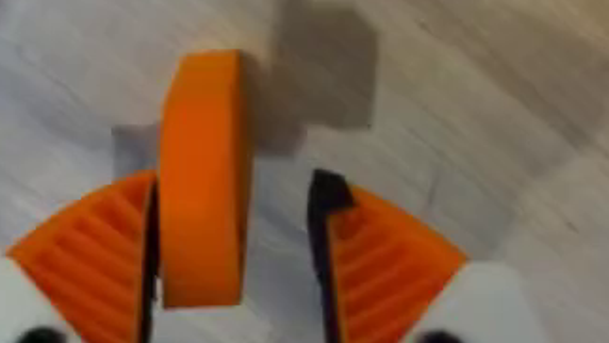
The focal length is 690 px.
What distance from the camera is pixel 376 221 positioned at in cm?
18.1

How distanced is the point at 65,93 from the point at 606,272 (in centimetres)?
21.0

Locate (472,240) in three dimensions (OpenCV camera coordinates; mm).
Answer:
(62, 26, 265)

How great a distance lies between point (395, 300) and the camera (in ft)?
0.531

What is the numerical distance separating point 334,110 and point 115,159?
80 millimetres

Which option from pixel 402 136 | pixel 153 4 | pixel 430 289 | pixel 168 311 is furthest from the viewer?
pixel 168 311

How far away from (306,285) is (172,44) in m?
0.107

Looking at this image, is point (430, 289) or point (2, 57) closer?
point (430, 289)

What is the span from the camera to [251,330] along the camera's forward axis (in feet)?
0.917

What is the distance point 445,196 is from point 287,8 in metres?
0.090

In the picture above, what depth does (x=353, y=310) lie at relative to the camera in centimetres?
16.1

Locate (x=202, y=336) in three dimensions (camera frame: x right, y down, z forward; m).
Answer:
(-0.042, 0.068, 0.280)

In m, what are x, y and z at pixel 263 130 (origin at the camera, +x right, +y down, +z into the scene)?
(-0.015, -0.014, 0.243)

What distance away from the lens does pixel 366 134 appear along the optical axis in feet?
0.805

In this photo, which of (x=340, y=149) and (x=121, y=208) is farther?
(x=340, y=149)

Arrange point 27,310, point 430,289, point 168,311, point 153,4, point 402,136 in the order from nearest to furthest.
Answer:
point 27,310
point 430,289
point 153,4
point 402,136
point 168,311

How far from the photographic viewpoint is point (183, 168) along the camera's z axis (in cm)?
17.9

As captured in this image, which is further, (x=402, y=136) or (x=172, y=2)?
(x=402, y=136)

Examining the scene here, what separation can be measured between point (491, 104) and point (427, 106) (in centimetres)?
2.1

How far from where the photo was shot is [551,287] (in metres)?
0.276

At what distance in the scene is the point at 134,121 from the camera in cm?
23.9

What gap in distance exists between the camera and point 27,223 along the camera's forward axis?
25.5 centimetres

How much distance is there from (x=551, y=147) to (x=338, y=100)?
0.250 ft
